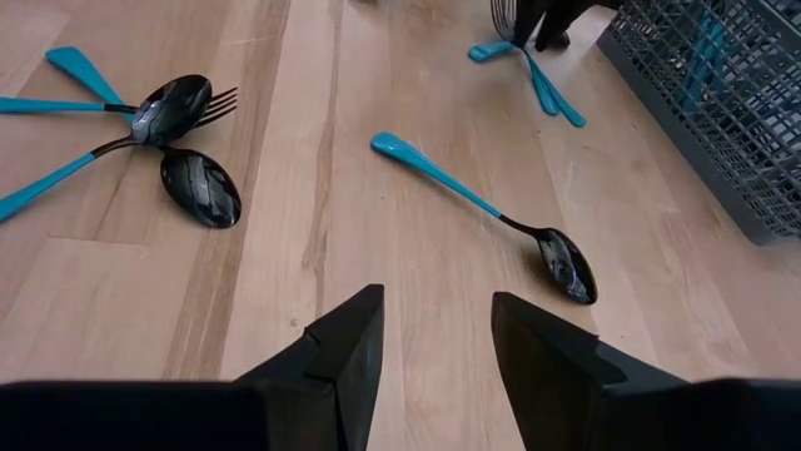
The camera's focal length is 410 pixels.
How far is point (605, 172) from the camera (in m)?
0.374
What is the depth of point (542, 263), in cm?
29.4
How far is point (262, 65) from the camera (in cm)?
31.1
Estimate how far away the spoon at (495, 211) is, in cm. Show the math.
Actual span ≈ 18.1 cm
Opposite edges: (395, 136), (595, 286)
Span in the image = √((595 − 395)² + (286 − 136)²) = 250 px
Distance from the camera = focal length × actual span ÷ span in the image = 410 × 18.1 ÷ 250 = 29.7 cm
